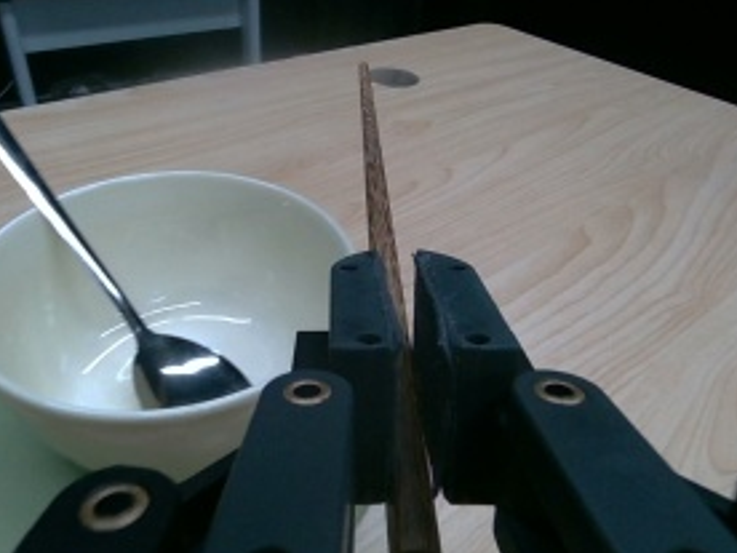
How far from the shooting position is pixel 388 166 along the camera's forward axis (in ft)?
1.29

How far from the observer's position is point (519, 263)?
1.065ft

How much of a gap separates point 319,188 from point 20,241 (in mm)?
200

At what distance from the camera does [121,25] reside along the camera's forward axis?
1620 millimetres

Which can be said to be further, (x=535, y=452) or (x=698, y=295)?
(x=698, y=295)

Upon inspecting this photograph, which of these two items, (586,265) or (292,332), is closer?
(292,332)

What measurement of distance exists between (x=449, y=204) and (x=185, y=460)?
253 millimetres

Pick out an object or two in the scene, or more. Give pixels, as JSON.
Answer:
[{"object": "bowl", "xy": [41, 378]}, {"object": "chopstick", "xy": [375, 177]}]

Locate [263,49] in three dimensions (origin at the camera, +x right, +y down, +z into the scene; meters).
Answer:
(-0.396, -0.848, 2.135)

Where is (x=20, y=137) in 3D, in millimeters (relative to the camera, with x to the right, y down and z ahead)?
(-233, -93, 372)

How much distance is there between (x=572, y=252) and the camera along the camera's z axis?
33.8 cm

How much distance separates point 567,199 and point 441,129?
0.12 meters

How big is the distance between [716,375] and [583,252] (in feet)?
0.32

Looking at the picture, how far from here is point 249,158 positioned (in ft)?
1.26

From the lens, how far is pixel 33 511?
7.08 inches

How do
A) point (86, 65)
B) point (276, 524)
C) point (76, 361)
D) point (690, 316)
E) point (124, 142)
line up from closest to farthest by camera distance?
point (276, 524) → point (76, 361) → point (690, 316) → point (124, 142) → point (86, 65)

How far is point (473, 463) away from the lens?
0.08 m

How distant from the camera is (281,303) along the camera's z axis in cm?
22.8
